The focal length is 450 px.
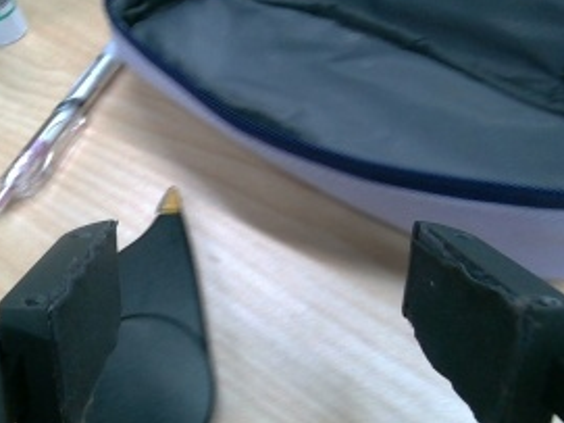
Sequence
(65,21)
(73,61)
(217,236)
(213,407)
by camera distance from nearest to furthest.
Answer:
(213,407)
(217,236)
(73,61)
(65,21)

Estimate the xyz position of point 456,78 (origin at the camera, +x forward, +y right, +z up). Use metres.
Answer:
(0.210, 0.076, 0.058)

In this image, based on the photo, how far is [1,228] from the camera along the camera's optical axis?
6.92 inches

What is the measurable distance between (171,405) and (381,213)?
9.2cm

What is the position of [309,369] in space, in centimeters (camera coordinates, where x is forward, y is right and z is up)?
(14.8, 0.8, -5.1)

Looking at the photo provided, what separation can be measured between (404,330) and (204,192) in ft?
0.30

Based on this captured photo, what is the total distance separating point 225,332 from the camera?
0.506 ft

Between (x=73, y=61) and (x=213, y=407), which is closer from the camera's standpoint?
(x=213, y=407)

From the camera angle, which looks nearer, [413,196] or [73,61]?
[413,196]

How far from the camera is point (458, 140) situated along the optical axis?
0.19m

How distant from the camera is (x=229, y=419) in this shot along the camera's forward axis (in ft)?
0.46

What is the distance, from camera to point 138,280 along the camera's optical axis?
0.16 meters

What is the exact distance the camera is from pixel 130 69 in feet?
0.75

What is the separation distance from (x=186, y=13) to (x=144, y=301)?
0.15 m

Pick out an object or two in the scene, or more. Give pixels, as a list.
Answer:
- clear pen (50,134)

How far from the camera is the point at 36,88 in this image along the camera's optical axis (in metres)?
0.22

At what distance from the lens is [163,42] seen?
207 millimetres

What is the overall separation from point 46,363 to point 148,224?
11.9 cm
